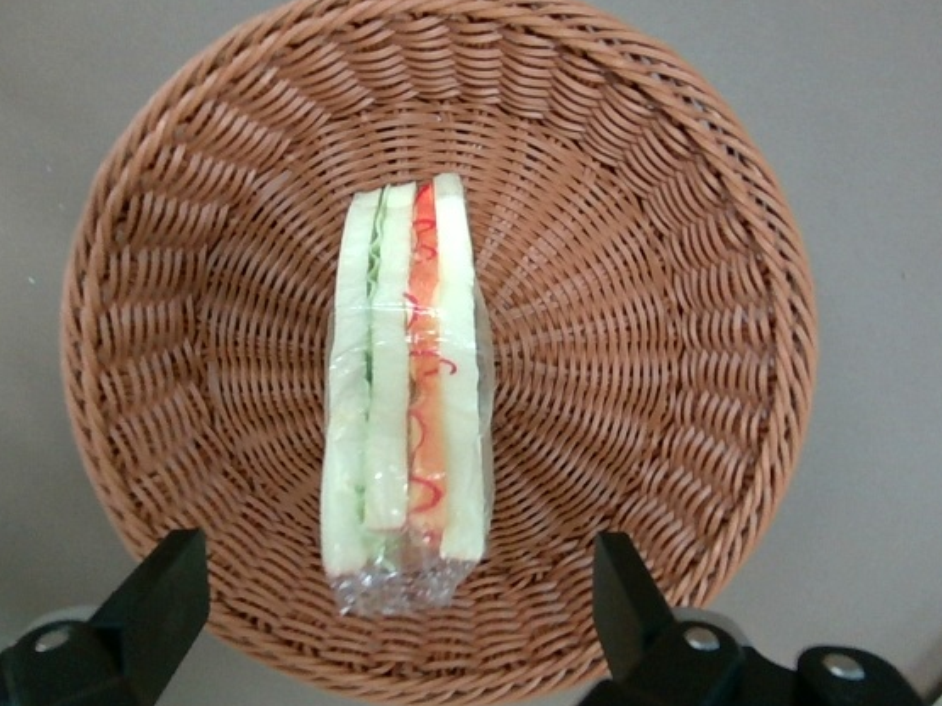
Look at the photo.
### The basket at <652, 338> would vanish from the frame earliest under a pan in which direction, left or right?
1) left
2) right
1

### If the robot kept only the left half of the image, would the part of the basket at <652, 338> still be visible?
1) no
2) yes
1

